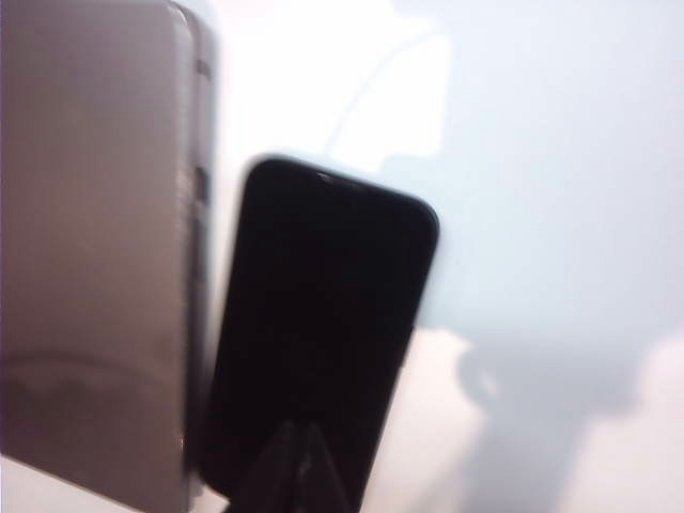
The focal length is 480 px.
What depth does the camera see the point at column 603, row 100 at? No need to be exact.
16 cm
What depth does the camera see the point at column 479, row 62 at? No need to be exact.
16 cm
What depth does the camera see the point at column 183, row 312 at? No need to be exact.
21 cm
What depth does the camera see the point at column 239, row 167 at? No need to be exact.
20 cm
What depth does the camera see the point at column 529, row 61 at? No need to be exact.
16 cm
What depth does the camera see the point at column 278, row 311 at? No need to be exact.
20 cm
